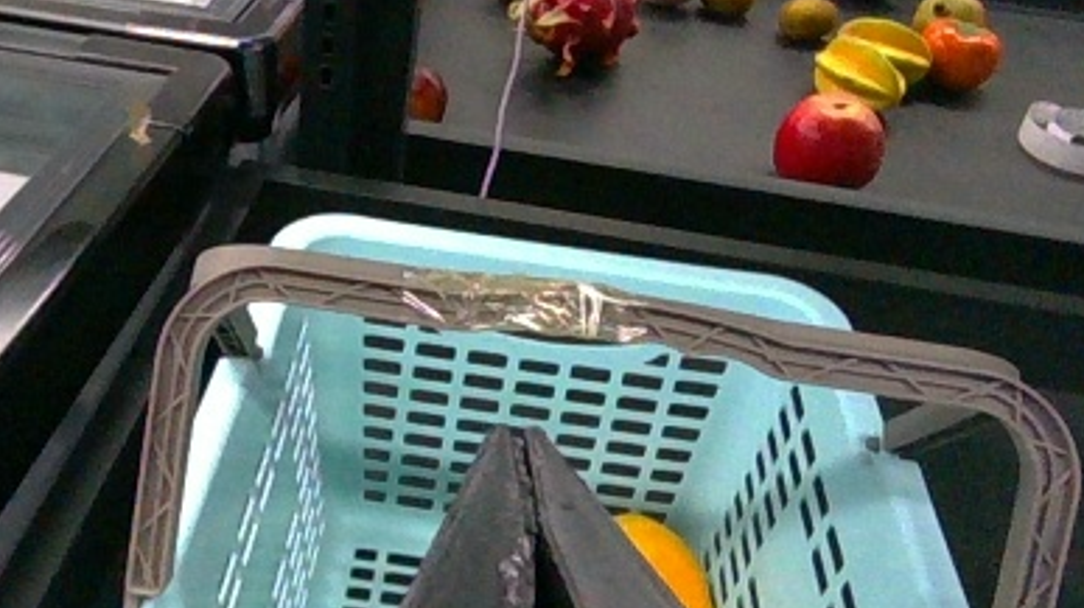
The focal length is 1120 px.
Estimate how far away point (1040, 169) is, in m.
1.137
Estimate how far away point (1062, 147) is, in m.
1.138
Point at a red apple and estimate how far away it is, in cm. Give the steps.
Position in the image: (830, 138)
Edges: (774, 140), (883, 140)
Size in pixels = 883 − 774 = 109 px
Actual size ≈ 9.6 cm
Distance = focal length × actual size / size in pixels = 1120 × 9.6 / 109 = 98.6 cm
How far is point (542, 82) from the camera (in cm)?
119.0
